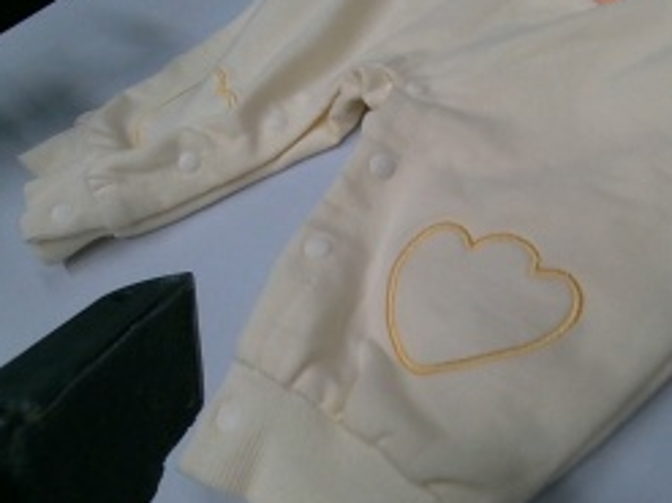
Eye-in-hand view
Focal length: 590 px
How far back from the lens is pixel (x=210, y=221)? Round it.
28 centimetres.
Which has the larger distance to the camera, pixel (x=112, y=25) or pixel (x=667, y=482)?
Pixel (x=112, y=25).
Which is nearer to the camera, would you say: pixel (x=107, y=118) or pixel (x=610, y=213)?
Pixel (x=610, y=213).
